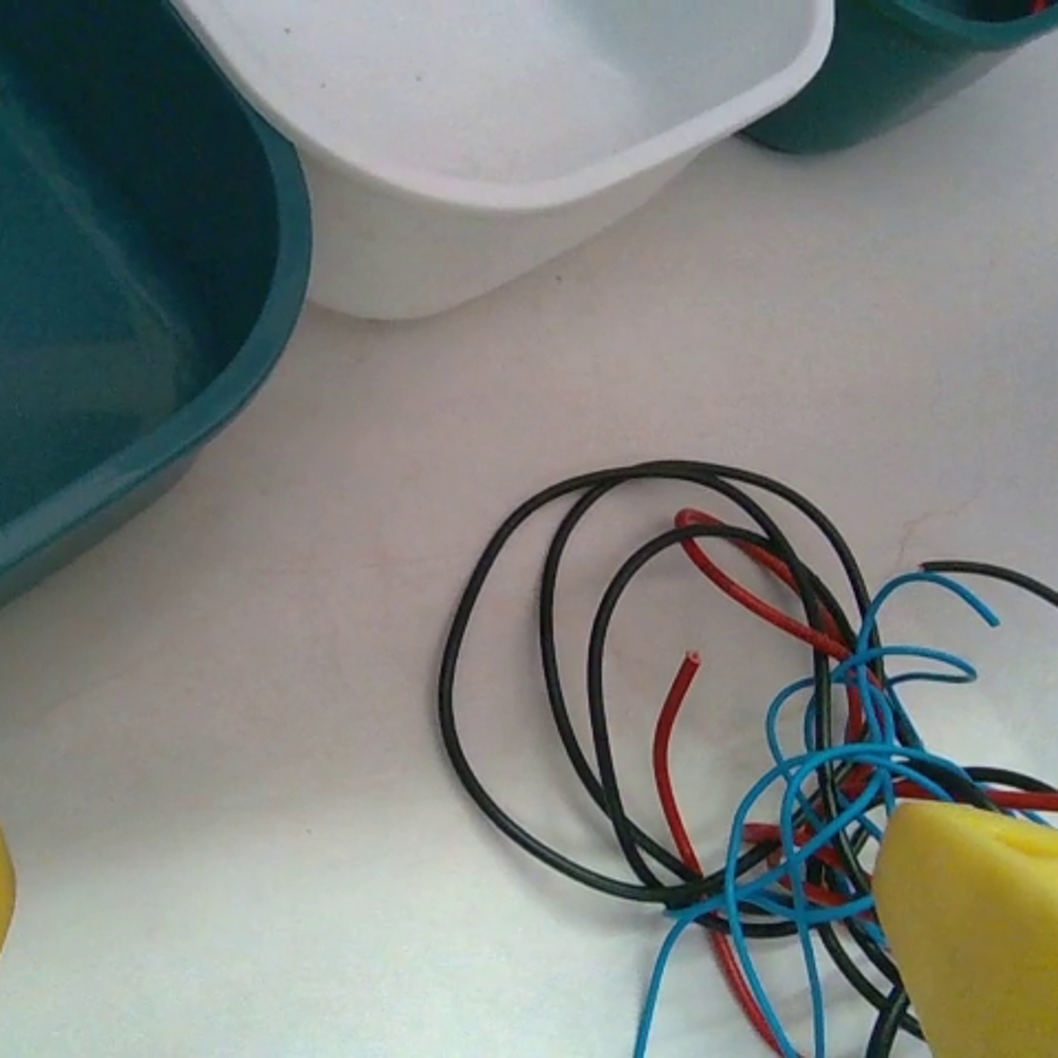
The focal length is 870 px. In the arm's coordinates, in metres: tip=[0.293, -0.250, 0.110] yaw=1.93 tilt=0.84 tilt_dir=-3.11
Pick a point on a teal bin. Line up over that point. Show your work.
Teal bin: at (902, 56)
Where the gripper would land: (288, 841)
Gap right in the image ≈ 0.144 m
Gap up in the image ≈ 0.195 m
Image right, in the arm's axes = (cos(yaw), sin(yaw)) = (cos(1.93), sin(1.93)) = (-0.352, 0.936)
Image up, in the arm's axes = (-sin(yaw), cos(yaw)) = (-0.936, -0.352)
Move = gap right * image right + gap up * image up = 0.144 * (-0.352, 0.936) + 0.195 * (-0.936, -0.352) = (-0.233, 0.066) m
New position = tip + move = (0.293, -0.250) + (-0.233, 0.066) = (0.060, -0.184) m
Distance to move = sqrt((-0.233)^2 + 0.066^2) = 0.242 m
Lined up before the move (within 0.02 m)? 0.242 >= 0.02, so no
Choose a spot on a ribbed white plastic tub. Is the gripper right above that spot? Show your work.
Ribbed white plastic tub: at (472, 137)
Where the gripper would land: (288, 841)
Gap right in the image ≈ 0.041 m
Gap up in the image ≈ 0.183 m
Image right, in the arm's axes = (cos(yaw), sin(yaw)) = (cos(1.93), sin(1.93)) = (-0.352, 0.936)
Image up, in the arm's axes = (-sin(yaw), cos(yaw)) = (-0.936, -0.352)
Move = gap right * image right + gap up * image up = 0.041 * (-0.352, 0.936) + 0.183 * (-0.936, -0.352) = (-0.186, -0.026) m
New position = tip + move = (0.293, -0.250) + (-0.186, -0.026) = (0.107, -0.276) m
Distance to move = sqrt((-0.186)^2 + (-0.026)^2) = 0.188 m
Lined up (within 0.02 m)? 0.188 >= 0.02, so no
